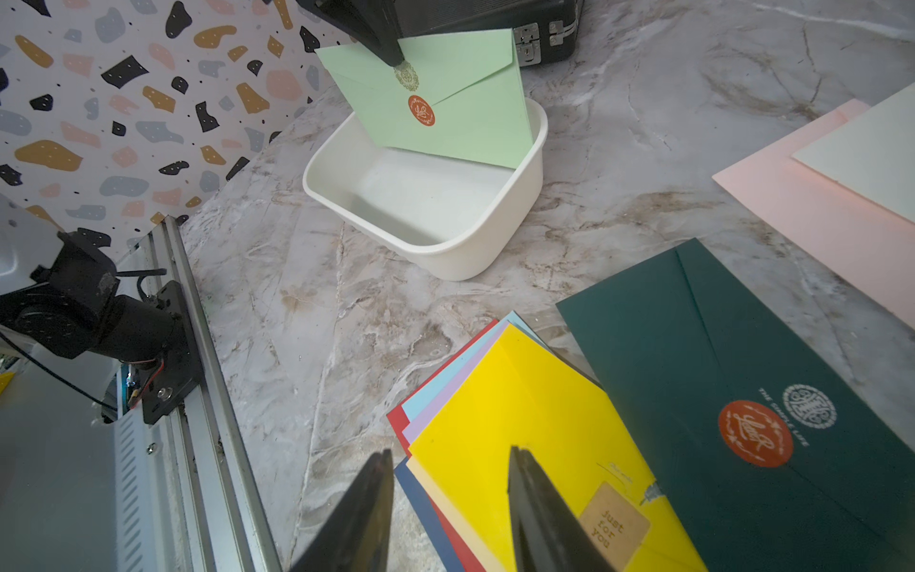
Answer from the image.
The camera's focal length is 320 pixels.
Looking through the wrist camera, the vertical separation between the gripper's forward line and the pale green envelope at pixel 461,113 is 0.09 m up.
To be level with the pale green envelope at pixel 461,113, the gripper must still advance 0.23 m.
